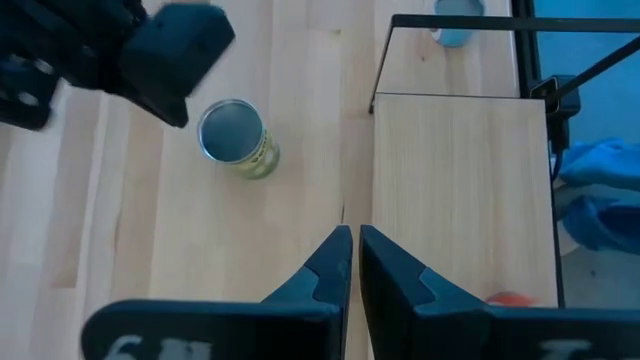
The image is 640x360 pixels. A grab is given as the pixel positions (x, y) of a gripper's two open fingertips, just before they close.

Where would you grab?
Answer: [[209, 168], [269, 113]]

